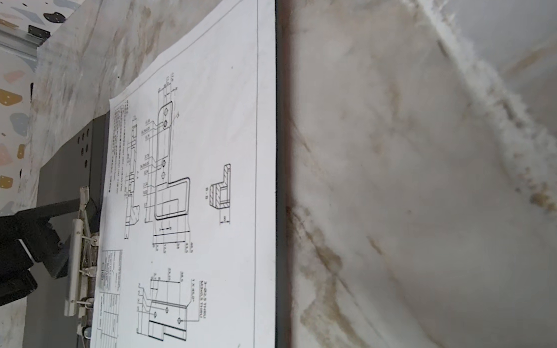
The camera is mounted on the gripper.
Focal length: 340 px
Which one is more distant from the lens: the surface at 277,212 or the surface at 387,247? the surface at 277,212
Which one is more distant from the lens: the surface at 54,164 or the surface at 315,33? the surface at 54,164
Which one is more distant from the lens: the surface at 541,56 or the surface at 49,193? the surface at 49,193
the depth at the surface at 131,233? 24.9 cm
